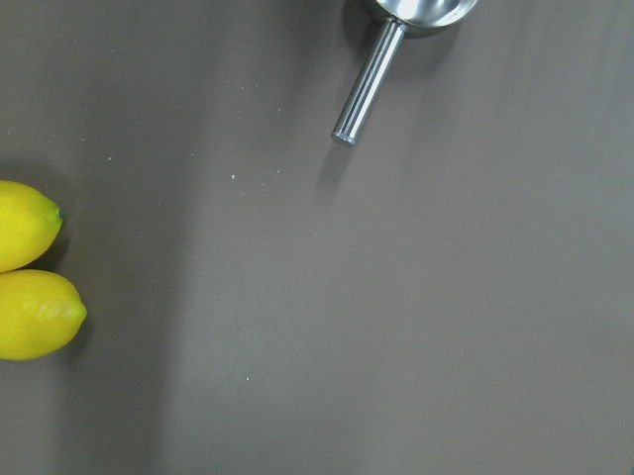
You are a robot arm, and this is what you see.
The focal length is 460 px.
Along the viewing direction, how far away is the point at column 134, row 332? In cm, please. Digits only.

38.7

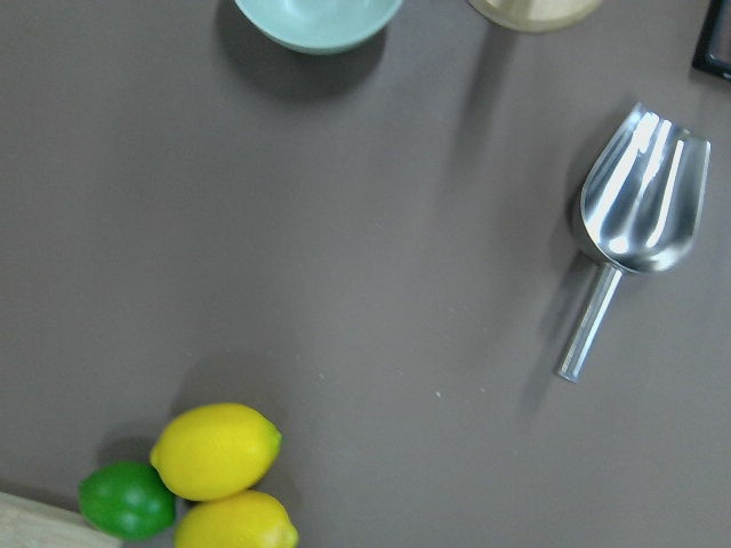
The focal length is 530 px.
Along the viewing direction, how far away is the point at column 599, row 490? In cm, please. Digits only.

39.1

